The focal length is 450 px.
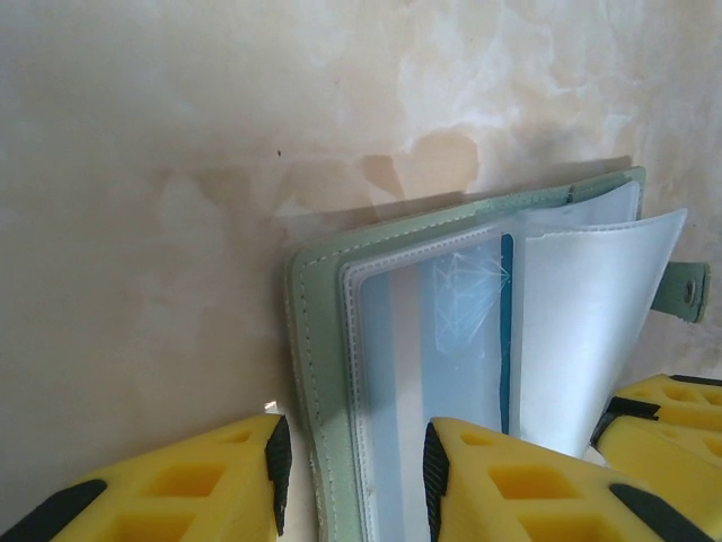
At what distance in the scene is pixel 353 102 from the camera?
0.093m

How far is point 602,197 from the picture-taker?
0.155 metres

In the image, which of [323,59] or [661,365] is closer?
[323,59]

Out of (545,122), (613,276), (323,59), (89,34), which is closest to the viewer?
(89,34)

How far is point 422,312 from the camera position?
11.5cm

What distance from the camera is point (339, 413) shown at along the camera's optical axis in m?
0.107

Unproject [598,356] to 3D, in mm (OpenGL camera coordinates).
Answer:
(91, -30, -164)

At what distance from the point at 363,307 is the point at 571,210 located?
0.281 feet

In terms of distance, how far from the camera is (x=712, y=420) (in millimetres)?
149

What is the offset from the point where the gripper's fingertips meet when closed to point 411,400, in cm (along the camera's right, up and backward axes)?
(1.5, 0.1, -2.6)

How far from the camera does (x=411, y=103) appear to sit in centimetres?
10.3

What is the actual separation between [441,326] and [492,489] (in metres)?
0.061

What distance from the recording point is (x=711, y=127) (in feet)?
0.726

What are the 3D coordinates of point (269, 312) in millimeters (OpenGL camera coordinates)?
(-17, -8, -91)

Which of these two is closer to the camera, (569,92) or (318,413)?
(318,413)

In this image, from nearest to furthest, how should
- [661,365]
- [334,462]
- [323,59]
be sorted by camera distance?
[323,59]
[334,462]
[661,365]

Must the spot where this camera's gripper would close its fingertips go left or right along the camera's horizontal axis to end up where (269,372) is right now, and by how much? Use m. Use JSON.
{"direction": "left", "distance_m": 0.019}

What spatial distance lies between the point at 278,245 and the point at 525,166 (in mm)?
85

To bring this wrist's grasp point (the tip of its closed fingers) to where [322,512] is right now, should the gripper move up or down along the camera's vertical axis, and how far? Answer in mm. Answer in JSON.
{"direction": "down", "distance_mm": 24}

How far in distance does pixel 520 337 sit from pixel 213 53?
11.8 cm

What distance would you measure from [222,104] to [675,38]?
0.194 metres

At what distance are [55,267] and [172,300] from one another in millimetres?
19

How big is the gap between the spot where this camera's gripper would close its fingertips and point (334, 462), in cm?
2.1

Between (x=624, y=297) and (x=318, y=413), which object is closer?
(x=318, y=413)

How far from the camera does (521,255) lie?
135 millimetres

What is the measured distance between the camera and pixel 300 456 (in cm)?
10.8

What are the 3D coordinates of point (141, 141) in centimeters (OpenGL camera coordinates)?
(-3.4, 2.1, -7.1)
